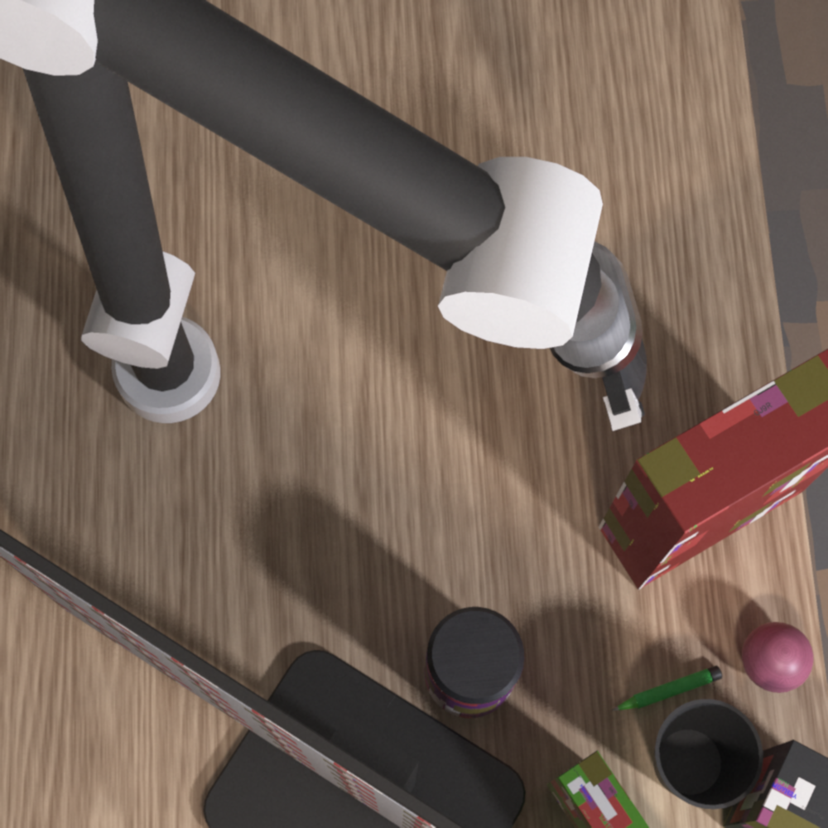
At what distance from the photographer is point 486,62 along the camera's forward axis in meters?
1.44

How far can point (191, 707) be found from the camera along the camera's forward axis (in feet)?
4.16

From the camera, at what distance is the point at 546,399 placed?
1.35 m

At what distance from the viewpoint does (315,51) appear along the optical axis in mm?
1442

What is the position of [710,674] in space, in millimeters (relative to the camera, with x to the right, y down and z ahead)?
(242, 213, 1267)

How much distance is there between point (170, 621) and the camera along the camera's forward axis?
50.67 inches

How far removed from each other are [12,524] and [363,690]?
329 mm

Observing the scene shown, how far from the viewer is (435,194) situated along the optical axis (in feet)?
2.45

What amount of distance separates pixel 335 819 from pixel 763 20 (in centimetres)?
165.9

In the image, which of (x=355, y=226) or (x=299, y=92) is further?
(x=355, y=226)

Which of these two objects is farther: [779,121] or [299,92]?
[779,121]

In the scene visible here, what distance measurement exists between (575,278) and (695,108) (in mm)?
725

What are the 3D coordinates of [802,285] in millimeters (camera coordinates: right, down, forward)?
(582, -193, 2322)

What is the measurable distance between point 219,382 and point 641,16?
0.53m

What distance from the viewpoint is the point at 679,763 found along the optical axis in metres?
1.25

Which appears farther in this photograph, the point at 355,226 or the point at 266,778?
the point at 355,226

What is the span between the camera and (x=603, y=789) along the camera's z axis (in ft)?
3.81
